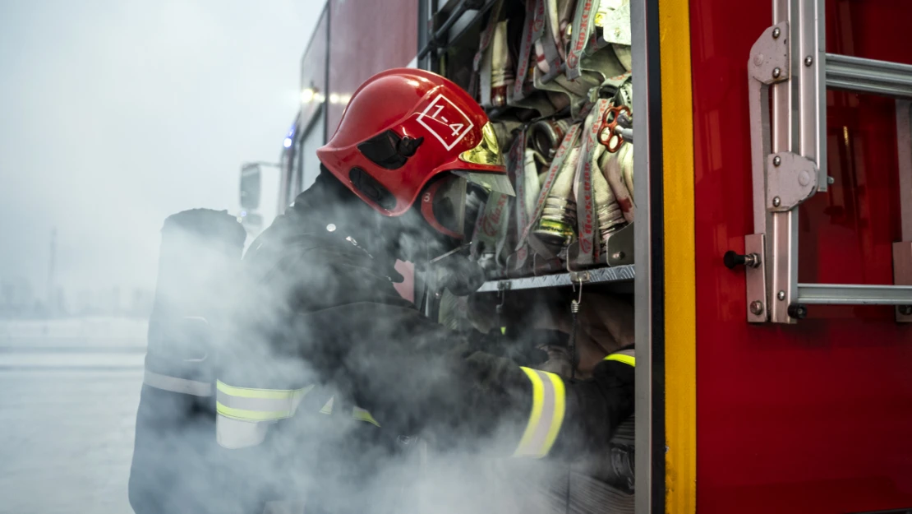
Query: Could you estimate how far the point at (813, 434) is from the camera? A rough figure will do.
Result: 876 mm, roughly.
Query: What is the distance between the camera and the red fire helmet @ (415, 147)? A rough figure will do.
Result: 1230 mm from the camera.
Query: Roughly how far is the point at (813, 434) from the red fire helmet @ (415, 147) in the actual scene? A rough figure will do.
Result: Best guess: 685 mm.
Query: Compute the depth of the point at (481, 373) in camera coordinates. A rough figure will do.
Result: It's 982 mm away.
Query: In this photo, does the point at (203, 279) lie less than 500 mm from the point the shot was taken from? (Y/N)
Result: N
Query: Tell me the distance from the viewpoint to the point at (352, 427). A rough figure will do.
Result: Maybe 1162 mm.
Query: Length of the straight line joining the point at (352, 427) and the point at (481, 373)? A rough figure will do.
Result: Somewhere around 277 mm.
